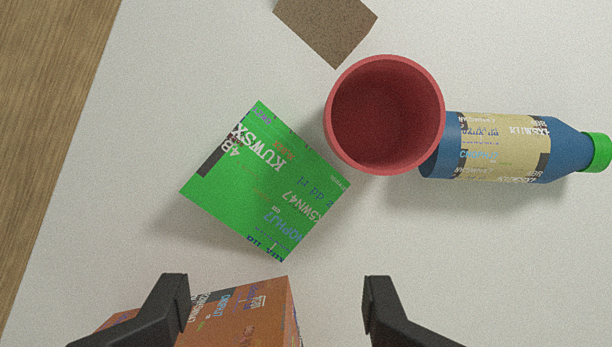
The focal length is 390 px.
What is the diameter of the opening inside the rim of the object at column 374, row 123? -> about 7 centimeters
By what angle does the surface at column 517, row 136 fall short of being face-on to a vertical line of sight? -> about 16°
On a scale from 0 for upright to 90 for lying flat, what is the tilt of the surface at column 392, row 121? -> about 90°
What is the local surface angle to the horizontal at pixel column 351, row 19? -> about 44°
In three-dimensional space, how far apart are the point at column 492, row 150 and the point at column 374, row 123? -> about 9 centimeters
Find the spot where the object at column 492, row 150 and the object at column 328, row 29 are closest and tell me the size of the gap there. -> about 7 centimeters
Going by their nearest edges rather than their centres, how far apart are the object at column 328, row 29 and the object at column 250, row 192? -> about 6 centimeters
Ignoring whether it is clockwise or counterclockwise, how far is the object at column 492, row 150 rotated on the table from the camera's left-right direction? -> about 3°
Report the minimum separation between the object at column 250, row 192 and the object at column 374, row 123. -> about 1 centimeter
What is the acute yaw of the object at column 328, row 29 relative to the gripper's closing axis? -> about 41°
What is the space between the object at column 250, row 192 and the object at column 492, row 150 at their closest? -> about 5 centimeters
